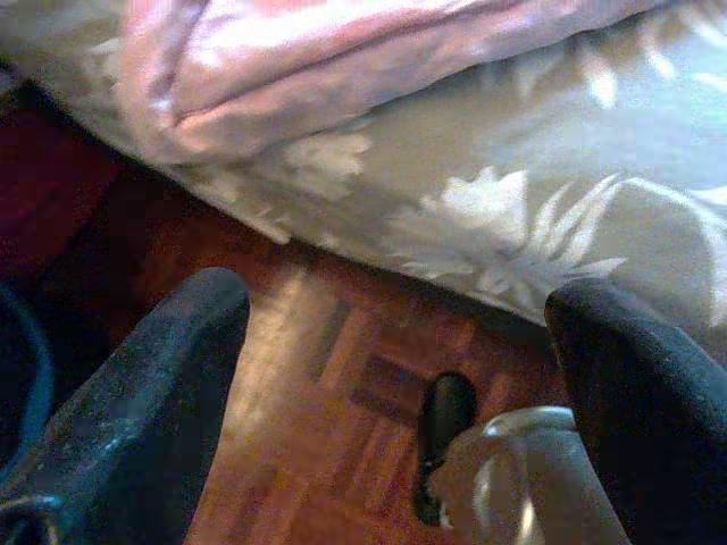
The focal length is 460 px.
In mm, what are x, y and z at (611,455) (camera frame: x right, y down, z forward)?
(43, 32, 77)

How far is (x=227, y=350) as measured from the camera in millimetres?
84

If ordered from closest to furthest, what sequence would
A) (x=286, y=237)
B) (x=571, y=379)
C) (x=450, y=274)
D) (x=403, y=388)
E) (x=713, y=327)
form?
(x=571, y=379), (x=713, y=327), (x=450, y=274), (x=286, y=237), (x=403, y=388)

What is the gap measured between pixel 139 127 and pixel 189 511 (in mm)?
253

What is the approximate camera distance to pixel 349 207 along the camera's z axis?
31.9 cm

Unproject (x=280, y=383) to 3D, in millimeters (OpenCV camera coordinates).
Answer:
(-117, 163, 660)

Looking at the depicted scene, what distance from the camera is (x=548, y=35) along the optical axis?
0.223 meters

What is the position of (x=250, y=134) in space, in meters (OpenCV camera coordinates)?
(-0.062, -0.077, 0.257)

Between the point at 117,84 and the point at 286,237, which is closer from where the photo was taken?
the point at 117,84

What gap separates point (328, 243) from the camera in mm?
436

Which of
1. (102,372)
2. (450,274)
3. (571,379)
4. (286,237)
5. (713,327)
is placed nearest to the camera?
(102,372)

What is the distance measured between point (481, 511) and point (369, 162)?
0.229 metres

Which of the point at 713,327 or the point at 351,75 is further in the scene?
the point at 713,327

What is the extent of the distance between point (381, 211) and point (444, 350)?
0.390m

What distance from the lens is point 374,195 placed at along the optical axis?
0.962 feet

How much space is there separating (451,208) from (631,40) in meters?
0.128

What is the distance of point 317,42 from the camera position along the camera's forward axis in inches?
8.56

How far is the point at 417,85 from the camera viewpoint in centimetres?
23.5

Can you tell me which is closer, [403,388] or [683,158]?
[683,158]

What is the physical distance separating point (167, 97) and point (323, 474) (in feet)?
1.787

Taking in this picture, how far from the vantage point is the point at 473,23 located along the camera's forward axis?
0.212 meters

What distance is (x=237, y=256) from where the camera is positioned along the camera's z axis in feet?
2.277

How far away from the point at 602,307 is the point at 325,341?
597 millimetres
